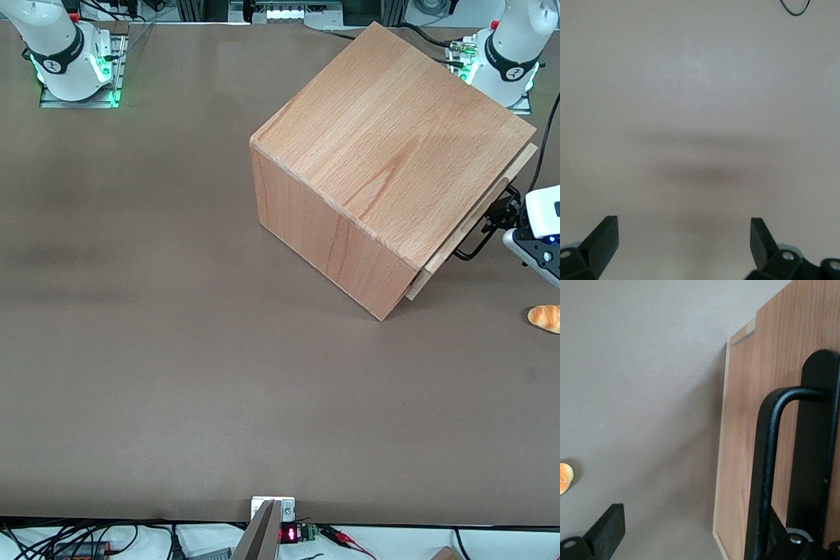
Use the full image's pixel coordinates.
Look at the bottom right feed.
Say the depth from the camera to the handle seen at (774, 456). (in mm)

114 mm

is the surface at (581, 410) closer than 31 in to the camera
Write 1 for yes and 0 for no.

1

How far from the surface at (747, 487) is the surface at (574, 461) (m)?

0.254 m

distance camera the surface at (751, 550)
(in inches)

4.7 in

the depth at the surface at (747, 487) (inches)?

10.1 in

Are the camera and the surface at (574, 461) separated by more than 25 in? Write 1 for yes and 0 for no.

0

